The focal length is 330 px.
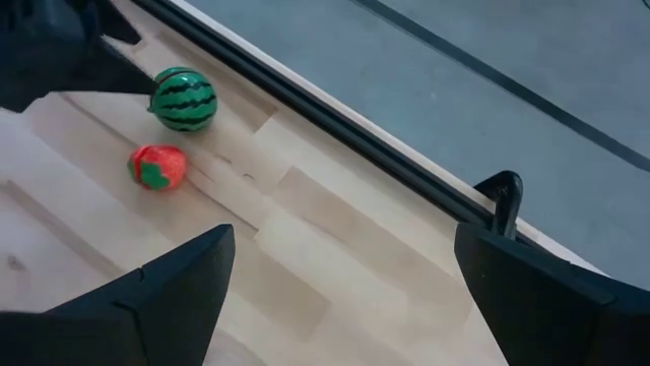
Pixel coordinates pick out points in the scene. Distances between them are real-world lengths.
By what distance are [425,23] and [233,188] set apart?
1.623 meters

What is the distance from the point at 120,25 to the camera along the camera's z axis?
0.896ft

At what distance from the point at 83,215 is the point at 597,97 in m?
2.034

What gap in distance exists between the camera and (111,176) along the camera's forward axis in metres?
0.324

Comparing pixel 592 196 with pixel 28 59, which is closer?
pixel 28 59

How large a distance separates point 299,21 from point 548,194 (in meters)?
1.332

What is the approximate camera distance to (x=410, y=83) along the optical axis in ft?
4.861

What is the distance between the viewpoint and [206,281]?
0.271 feet

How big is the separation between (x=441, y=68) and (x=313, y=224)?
144.4cm

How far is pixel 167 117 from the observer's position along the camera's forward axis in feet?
1.014

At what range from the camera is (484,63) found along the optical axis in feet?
5.157

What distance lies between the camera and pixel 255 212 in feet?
1.070

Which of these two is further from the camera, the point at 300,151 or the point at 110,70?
the point at 300,151

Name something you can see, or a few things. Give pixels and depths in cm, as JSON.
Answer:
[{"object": "melon", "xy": [183, 99], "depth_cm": 30.5}]

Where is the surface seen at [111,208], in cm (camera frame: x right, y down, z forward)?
(-20.3, 2.6, 31.3)

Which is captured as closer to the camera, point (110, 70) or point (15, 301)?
point (110, 70)

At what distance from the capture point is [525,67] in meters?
1.591

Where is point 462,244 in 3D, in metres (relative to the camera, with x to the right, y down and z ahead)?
(0.046, 0.021, 0.109)
